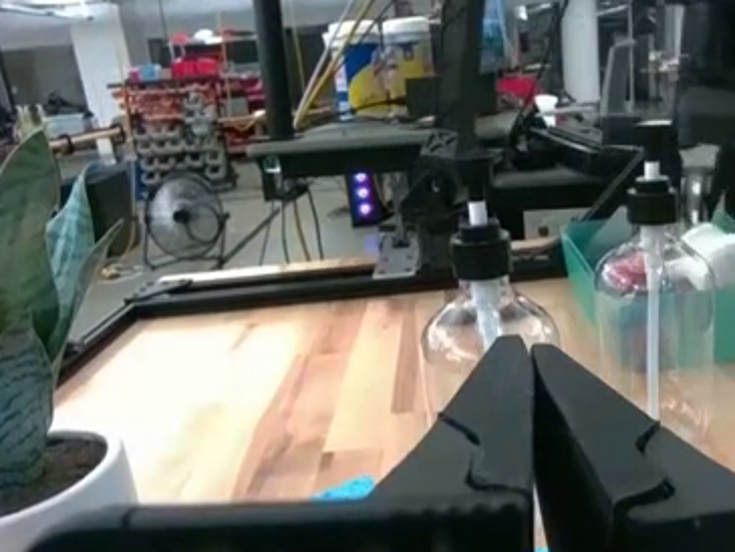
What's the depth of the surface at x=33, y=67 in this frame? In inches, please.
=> 190.1 inches
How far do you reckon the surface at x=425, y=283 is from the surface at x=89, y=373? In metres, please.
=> 0.365 metres
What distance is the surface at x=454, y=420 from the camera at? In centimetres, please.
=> 7.5 centimetres
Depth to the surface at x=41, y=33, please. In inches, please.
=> 187.0 inches
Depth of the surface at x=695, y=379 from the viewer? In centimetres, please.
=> 36.7 centimetres
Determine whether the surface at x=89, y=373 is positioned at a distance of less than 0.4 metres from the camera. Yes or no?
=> no
